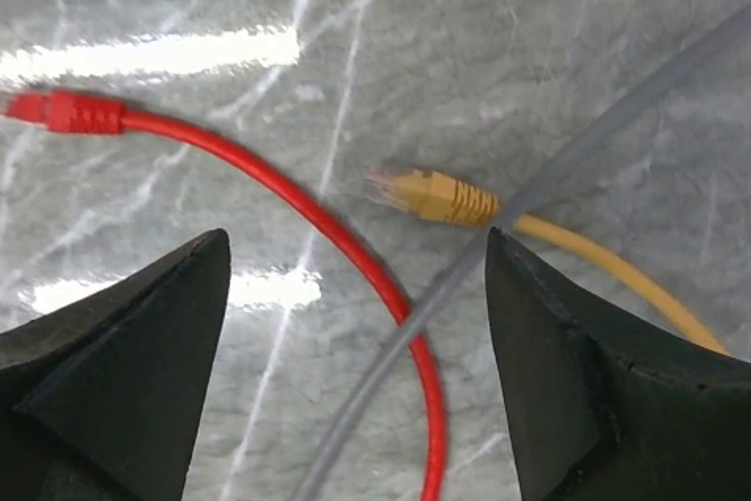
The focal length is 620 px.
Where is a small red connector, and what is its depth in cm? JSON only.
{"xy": [60, 111], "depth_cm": 19.4}
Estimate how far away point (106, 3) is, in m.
0.200
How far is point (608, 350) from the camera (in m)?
0.079
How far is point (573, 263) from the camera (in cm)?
20.2
